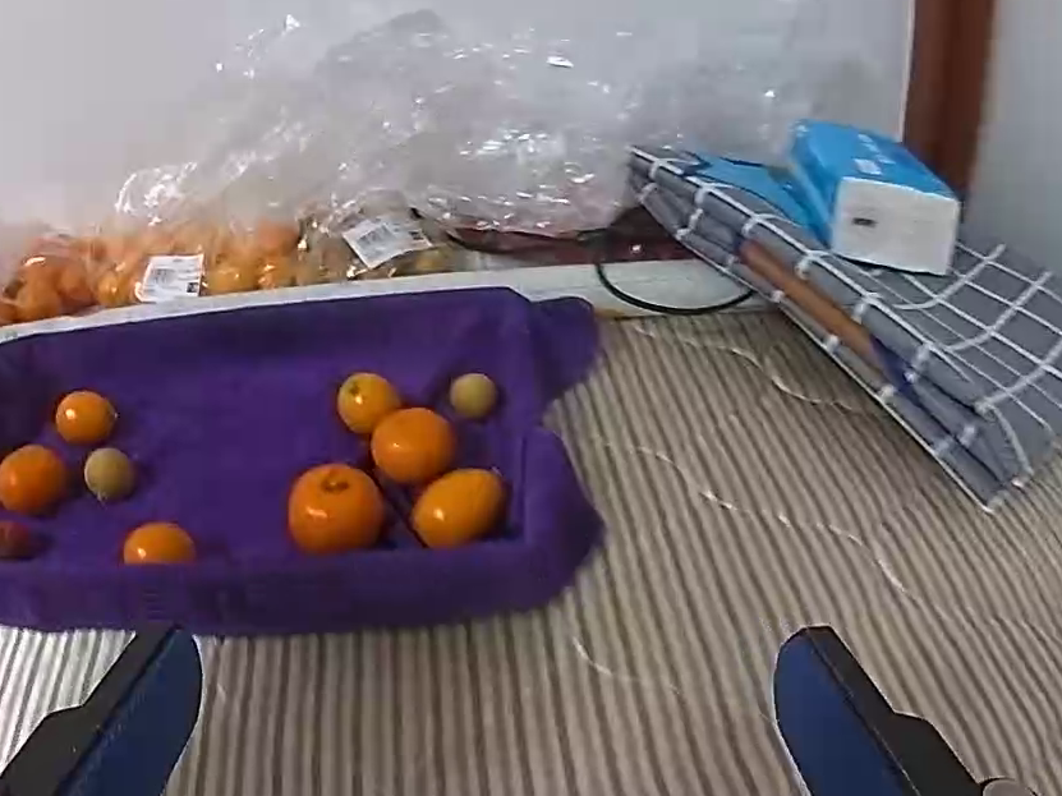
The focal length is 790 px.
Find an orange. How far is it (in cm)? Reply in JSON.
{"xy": [334, 504], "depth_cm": 33.2}
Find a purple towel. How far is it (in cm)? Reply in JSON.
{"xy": [228, 399], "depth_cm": 44.7}
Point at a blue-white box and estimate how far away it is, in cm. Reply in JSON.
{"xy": [881, 208], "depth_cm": 44.0}
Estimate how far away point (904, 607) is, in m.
0.309
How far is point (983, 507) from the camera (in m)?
0.347
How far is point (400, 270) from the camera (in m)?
0.514
